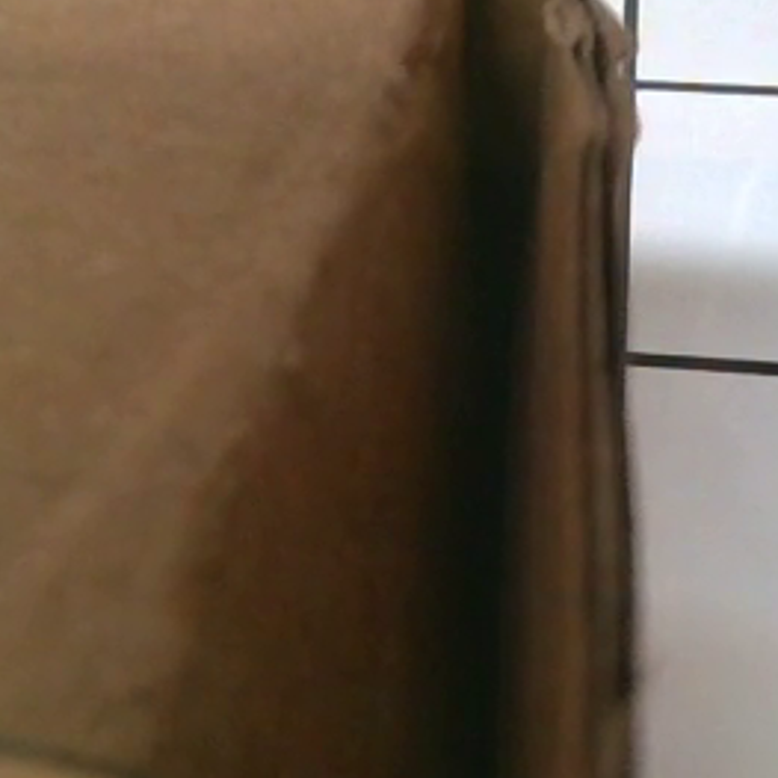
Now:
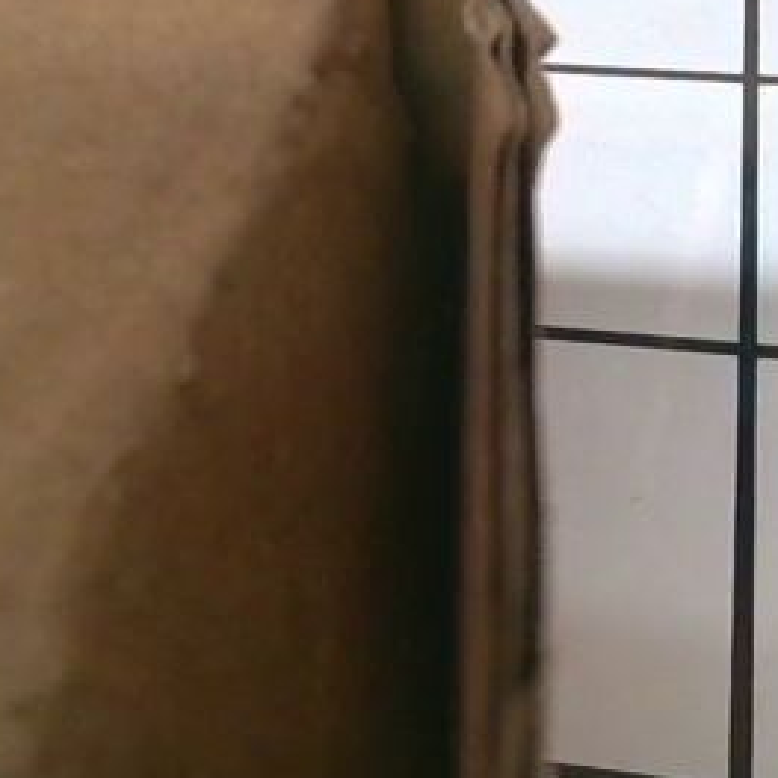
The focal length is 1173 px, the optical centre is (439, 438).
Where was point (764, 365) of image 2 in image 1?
[657, 376]
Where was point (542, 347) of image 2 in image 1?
hidden
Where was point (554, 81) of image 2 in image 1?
hidden
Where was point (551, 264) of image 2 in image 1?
hidden
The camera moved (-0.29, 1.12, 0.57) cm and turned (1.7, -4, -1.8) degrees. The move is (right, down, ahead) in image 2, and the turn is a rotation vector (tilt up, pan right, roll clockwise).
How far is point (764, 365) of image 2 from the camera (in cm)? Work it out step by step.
In image 1: (657, 376)
Lens distortion: small
Without the rotation = (657, 376) rotated by (-1.7, 4, 1.8) degrees = (744, 418)
Shift in y = 418 - 365 = 53 px
Pixels from centre = 418 - 438 = -20 px
Depth = (focal length * move down - pixels from centre * move ahead) / shift = (1173 * 1.12 - (-20) * 0.57) / 53 = (1313.76 - (-11.4)) / 53 = 1325.16 / 53 = 25.0 cm
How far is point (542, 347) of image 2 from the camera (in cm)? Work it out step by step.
In image 1: hidden, so can't triangulate
Depth by eye ~ 25.3 cm
